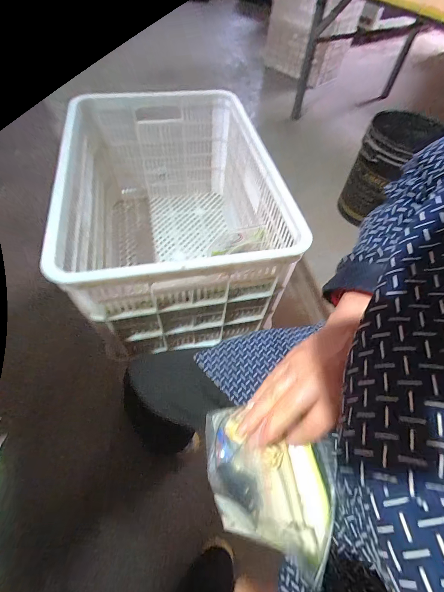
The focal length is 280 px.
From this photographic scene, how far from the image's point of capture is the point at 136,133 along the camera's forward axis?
0.792 metres

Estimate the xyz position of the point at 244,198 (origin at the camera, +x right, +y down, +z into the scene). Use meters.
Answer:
(0.058, -0.257, 0.734)

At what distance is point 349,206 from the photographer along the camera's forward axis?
49.72 inches

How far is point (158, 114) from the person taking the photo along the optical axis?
75.6 centimetres

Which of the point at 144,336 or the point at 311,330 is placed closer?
the point at 311,330

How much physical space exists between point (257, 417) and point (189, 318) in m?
0.341

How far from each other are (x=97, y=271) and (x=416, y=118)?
4.550 ft

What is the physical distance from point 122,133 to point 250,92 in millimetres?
1738

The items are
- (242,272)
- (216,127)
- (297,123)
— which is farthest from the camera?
(297,123)

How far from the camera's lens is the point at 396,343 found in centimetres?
14.9

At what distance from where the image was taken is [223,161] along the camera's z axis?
2.958 ft

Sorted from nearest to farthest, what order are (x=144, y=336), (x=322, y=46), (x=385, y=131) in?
(x=144, y=336)
(x=385, y=131)
(x=322, y=46)

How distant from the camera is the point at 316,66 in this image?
1884 millimetres

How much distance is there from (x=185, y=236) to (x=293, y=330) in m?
0.519

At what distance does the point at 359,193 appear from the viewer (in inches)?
48.09

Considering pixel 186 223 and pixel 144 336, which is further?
pixel 186 223

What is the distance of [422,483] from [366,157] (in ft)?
4.325

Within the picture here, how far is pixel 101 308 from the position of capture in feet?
1.579

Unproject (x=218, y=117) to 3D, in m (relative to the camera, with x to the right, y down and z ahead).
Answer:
(-0.011, -0.506, 0.791)

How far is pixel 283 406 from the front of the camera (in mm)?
244

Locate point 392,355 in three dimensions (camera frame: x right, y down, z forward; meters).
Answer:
(0.090, 0.031, 0.147)

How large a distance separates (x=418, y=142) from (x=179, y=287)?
1.266 metres
